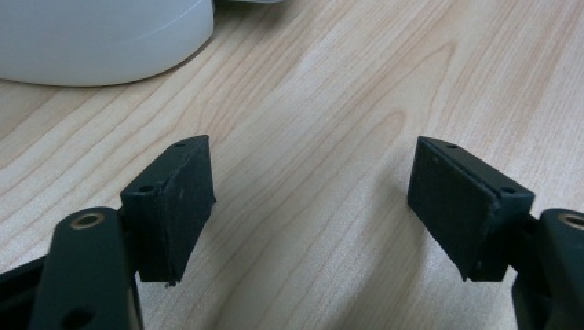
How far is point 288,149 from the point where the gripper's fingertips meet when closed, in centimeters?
0.8

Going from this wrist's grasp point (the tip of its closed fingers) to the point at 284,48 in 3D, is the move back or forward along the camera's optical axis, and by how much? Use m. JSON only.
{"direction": "forward", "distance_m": 0.027}

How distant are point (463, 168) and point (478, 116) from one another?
0.205ft

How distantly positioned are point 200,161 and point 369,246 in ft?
0.197

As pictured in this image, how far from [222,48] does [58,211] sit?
3.54 inches

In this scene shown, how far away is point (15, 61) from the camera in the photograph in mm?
109

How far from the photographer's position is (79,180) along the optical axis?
4.19 inches

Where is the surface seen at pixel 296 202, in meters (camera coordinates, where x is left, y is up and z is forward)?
(-0.002, -0.013, 0.104)

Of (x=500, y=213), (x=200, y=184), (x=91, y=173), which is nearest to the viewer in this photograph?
(x=500, y=213)

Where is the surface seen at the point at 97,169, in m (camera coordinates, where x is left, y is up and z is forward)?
(0.071, -0.002, 0.108)

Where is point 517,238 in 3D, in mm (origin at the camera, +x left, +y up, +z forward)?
(-48, -16, 64)

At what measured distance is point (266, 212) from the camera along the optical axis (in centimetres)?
10.2

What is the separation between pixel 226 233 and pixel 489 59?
13.5 cm

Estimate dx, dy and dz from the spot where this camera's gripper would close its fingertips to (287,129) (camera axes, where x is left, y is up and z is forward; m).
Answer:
(0.007, 0.009, 0.009)

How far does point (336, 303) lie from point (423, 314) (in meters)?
0.026

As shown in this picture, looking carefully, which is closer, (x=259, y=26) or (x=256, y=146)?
(x=256, y=146)

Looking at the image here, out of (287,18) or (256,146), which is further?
(287,18)

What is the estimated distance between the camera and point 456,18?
0.144 metres

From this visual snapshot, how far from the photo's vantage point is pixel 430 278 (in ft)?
0.307

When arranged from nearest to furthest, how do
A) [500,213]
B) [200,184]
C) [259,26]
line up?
1. [500,213]
2. [200,184]
3. [259,26]

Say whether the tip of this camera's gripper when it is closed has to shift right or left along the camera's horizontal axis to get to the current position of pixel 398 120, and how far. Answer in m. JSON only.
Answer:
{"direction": "right", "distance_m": 0.038}

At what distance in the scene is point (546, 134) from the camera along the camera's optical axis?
0.383 ft

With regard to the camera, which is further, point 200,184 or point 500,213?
point 200,184

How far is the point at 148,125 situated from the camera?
0.382 ft

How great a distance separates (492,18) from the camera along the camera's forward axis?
145 millimetres

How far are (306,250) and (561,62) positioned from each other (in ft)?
0.465

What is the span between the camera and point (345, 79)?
127 mm
